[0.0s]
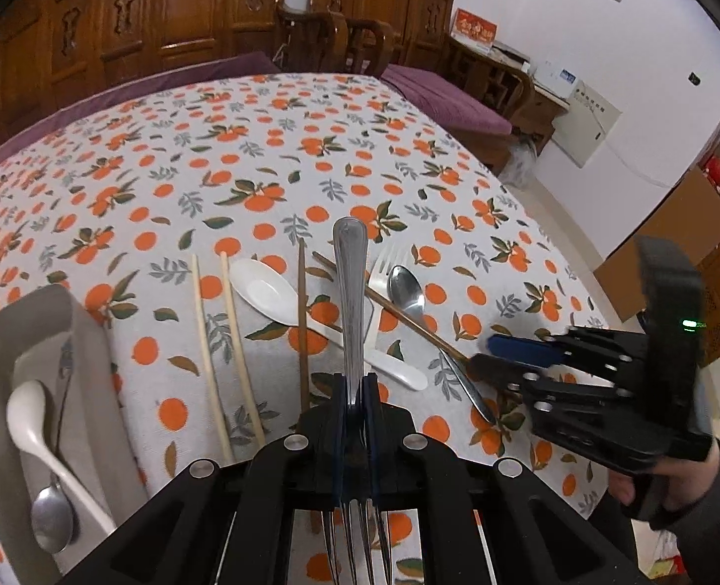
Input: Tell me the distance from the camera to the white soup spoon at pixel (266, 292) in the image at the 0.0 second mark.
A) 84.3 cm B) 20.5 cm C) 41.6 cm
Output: B
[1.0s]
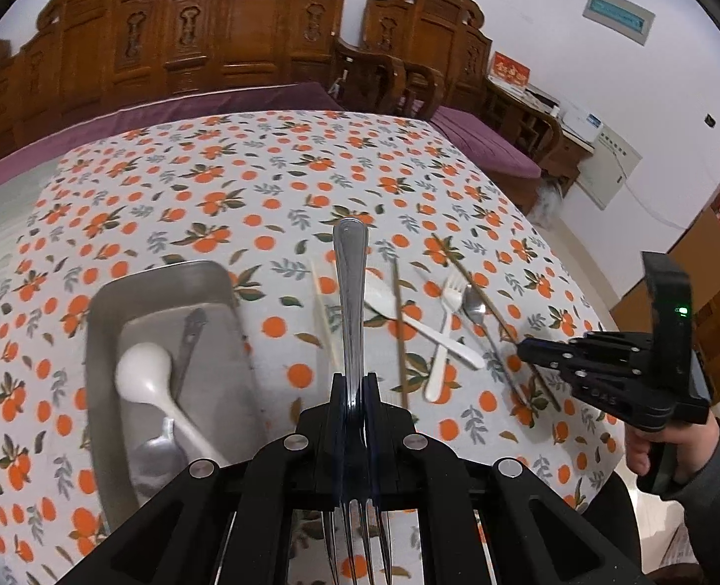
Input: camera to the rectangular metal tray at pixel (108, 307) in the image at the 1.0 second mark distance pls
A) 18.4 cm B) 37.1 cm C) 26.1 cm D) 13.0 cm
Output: A
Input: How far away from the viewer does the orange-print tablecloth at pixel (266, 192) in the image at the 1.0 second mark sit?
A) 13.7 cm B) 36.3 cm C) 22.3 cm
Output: B
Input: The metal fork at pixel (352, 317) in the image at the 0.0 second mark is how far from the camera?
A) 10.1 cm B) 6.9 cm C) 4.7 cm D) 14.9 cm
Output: D
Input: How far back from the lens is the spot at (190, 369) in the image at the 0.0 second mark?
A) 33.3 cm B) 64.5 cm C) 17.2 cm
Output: C
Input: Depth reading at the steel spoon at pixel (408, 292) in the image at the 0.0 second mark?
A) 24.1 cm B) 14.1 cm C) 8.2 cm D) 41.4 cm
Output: A
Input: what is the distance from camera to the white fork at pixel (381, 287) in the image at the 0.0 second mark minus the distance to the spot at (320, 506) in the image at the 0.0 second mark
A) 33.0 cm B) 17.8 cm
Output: B
